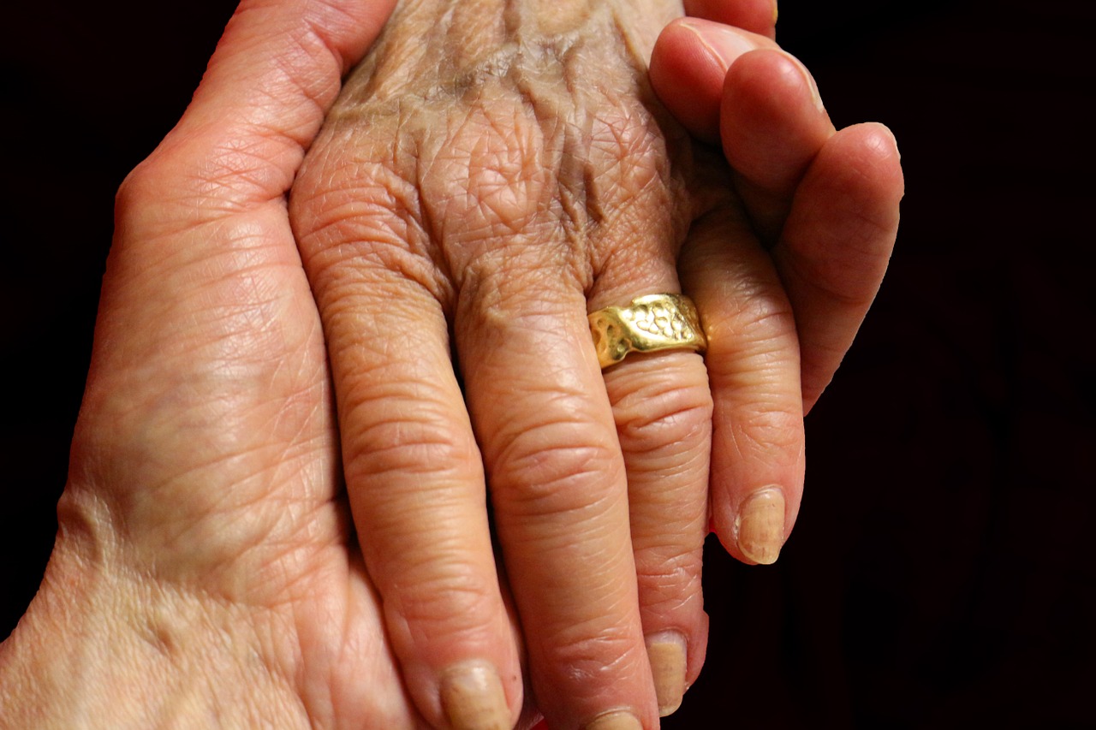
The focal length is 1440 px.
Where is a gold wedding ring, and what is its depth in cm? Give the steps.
Pixel: (646, 327)
Edge pixels: (592, 335), (699, 319)
Apparent span = √((699 - 592)² + (335 - 319)²) = 108 px
Real span ≈ 1.8 cm
Depth = focal length · real span / apparent span = 1440 · 1.8 / 108 = 24.0 cm
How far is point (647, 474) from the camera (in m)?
0.236
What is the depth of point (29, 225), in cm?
26.2
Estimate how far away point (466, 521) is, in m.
0.223
